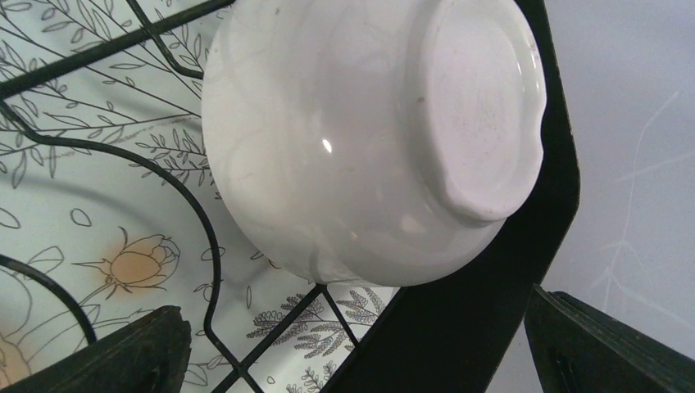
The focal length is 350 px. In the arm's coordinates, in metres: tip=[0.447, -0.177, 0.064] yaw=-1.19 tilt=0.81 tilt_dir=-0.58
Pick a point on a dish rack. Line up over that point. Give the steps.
Dish rack: pixel (152, 29)
Where the gripper would land: (270, 286)
Error right in the image ~ -0.040 m
Error up in the image ~ 0.087 m
Image right, in the arm's axes = (cos(yaw), sin(yaw)) = (cos(-1.19), sin(-1.19)) = (0.372, -0.928)
Image up, in the arm's axes = (-sin(yaw), cos(yaw)) = (0.928, 0.372)
Move = error right * image right + error up * image up = -0.040 * (0.372, -0.928) + 0.087 * (0.928, 0.372) = (0.066, 0.069) m
New position = tip + move = (0.447, -0.177) + (0.066, 0.069) = (0.513, -0.108) m
Distance to move = sqrt(0.066**2 + 0.069**2) = 0.095 m
Lined up already (within 0.02 m)? 0.095 >= 0.02, so no
